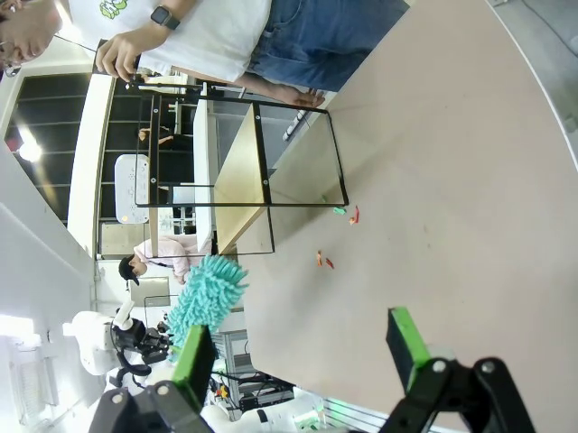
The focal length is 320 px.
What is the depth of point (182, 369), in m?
0.111
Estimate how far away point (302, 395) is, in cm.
104.9
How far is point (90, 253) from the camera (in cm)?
508.2
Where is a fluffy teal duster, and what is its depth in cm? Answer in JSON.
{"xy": [213, 290], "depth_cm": 56.3}
